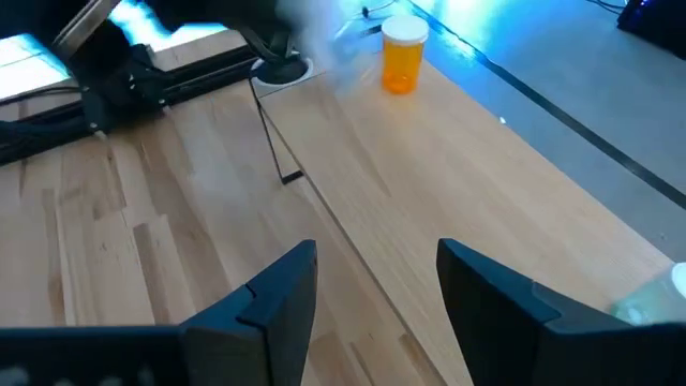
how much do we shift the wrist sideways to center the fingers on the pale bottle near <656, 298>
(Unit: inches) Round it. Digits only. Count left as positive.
-7
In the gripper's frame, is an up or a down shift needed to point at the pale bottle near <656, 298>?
down
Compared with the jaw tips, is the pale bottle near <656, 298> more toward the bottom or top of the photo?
bottom
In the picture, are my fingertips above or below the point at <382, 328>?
above
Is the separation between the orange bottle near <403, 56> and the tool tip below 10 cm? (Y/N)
N
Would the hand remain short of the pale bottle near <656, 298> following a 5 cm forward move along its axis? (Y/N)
Y
